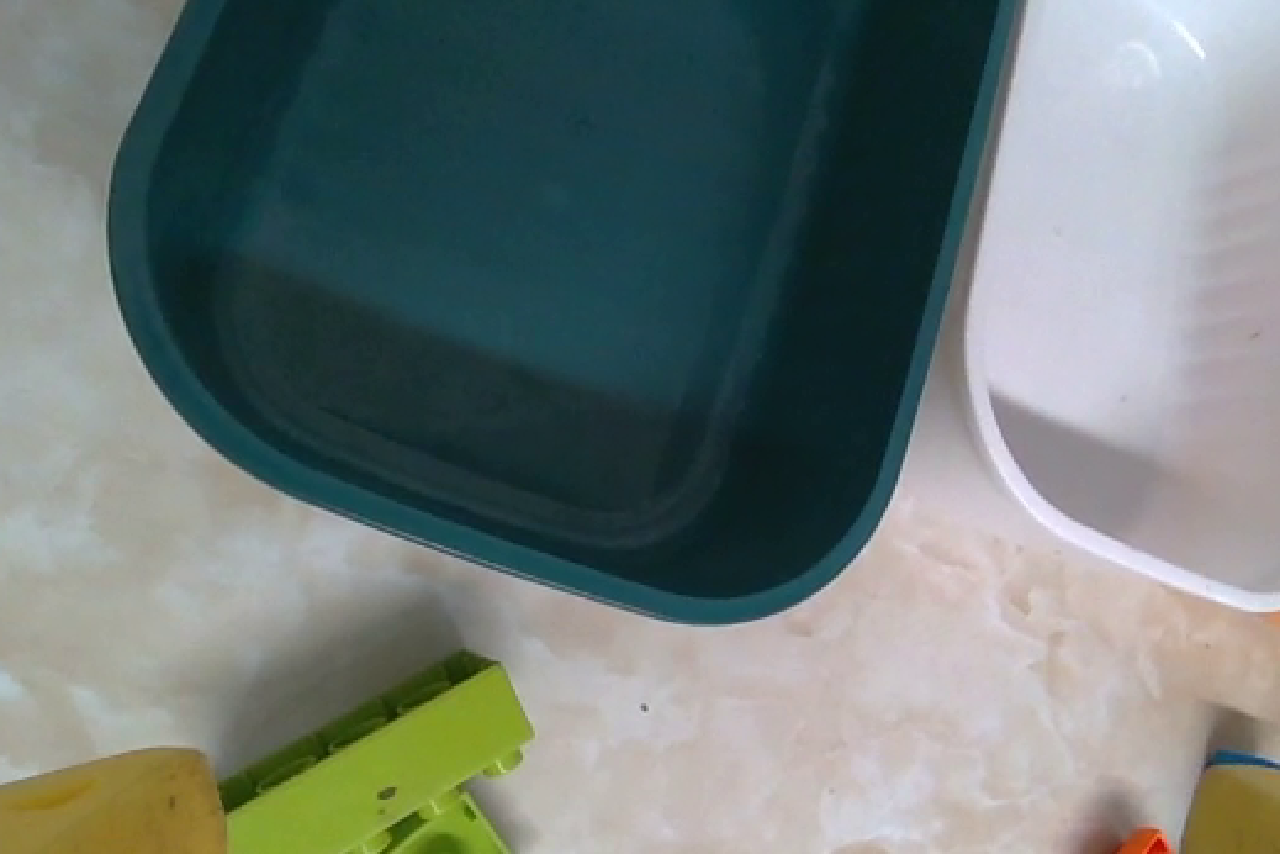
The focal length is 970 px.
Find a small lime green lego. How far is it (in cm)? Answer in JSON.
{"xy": [314, 803], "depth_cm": 19.3}
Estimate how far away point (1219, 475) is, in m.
0.34
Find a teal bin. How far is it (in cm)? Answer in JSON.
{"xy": [546, 183], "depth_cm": 25.7}
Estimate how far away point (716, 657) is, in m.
0.27
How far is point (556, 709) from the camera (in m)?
0.25
